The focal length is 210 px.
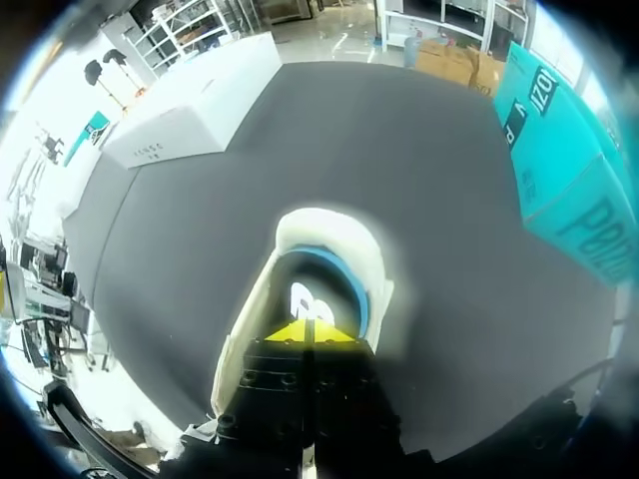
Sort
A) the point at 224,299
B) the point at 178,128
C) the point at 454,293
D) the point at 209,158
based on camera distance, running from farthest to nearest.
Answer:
the point at 209,158 > the point at 178,128 > the point at 224,299 > the point at 454,293

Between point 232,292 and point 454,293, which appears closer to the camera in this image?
point 454,293

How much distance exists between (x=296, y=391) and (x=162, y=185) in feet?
1.232

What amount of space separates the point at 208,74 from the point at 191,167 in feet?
0.511

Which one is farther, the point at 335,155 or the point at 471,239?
the point at 335,155

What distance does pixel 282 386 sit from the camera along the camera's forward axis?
0.206 ft

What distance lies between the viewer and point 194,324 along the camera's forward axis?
198mm

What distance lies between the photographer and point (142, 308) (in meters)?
0.221

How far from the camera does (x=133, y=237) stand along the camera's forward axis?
270mm

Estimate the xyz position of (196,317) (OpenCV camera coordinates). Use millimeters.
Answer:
(-131, 87, 200)

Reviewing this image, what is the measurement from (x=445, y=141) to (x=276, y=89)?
0.987ft

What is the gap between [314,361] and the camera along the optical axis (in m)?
0.076

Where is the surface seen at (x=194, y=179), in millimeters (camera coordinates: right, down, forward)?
(-178, -92, 271)

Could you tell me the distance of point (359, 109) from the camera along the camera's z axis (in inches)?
9.99

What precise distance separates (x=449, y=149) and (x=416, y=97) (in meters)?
0.119

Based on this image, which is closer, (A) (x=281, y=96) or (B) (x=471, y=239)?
(B) (x=471, y=239)

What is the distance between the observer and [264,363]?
2.90 inches

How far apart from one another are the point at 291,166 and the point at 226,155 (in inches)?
4.40

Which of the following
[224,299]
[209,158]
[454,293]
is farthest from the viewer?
[209,158]

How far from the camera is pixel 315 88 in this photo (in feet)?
0.954

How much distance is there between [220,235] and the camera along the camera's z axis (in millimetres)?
227

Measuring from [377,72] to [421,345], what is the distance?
16.84 inches

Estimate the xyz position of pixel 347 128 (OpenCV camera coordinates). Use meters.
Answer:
(0.046, -0.146, 0.244)
